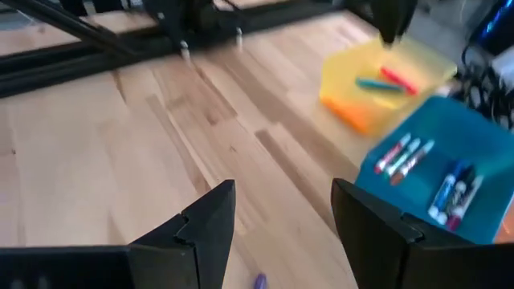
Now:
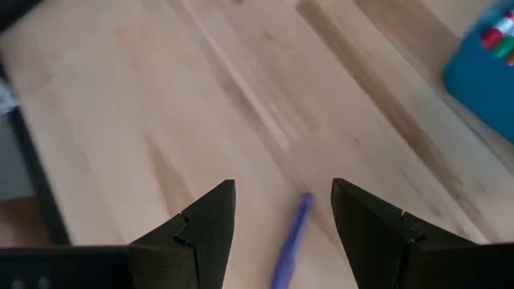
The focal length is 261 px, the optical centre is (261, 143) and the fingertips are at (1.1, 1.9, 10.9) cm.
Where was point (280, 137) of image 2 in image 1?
[238, 225]
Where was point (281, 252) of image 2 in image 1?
out of view
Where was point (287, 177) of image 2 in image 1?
[242, 258]
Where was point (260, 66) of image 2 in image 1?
[226, 169]
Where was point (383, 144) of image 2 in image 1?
[317, 233]
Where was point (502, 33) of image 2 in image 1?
[381, 170]
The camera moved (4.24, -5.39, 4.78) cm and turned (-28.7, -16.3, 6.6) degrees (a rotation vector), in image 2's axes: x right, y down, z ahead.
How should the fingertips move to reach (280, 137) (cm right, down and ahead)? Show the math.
Match in image 1: (238, 225)
Lens distortion: small
Corrected for the turn = (238, 225) rotated by (28.7, 16.3, -6.6) degrees = (316, 88)
Disparity in y = 88 - 137 = -49 px
Pixels from centre = 88 - 143 = -55 px
Depth = (focal length × move down - pixels from centre × move ahead) / disparity = (261 × (-5.39) - (-55) × 4.78) / (-49) = (-1406.79 - (-262.9)) / (-49) = -1143.89 / (-49) = 23.3 cm
Right of the camera = (x - centre x) × depth / focal length = (280 - 261) × 23.3 / 261 = 1.7 cm
Down from the camera = (y - centre y) × depth / focal length = (137 - 143) × 23.3 / 261 = -0.5 cm
From the fingertips = (right, down, depth) - fingertips = (1.7, -0.5, 23.3) - (1.1, 1.9, 10.9) = (0.6, -2.4, 12.4) cm
Would closing now pinch that exact spot? no
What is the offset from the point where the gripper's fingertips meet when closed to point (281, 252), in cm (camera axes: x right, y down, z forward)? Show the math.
Match in image 1: out of view, so can't triangulate
Depth by eye ≈ 21.9 cm
Right of the camera = (x - centre x) × depth / focal length = (281 - 261) × 21.9 / 261 = 1.7 cm
Down from the camera = (y - centre y) × depth / focal length = (252 - 143) × 21.9 / 261 = 9.1 cm
From the fingertips = (right, down, depth) - fingertips = (1.7, 9.1, 21.9) - (1.1, 1.9, 10.9) = (0.6, 7.2, 11.0) cm
Would closing now pinch that exact spot? no
